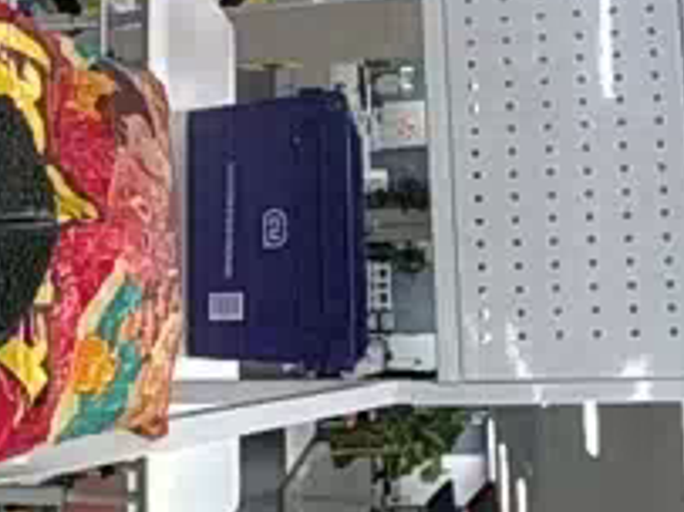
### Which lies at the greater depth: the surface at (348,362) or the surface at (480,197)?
The surface at (348,362).

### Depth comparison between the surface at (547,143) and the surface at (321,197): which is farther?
The surface at (321,197).

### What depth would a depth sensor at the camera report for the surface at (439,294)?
0.52 m.

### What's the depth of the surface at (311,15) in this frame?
2.42 m.

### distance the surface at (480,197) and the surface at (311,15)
2.05 m.

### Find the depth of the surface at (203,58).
1.59 m.

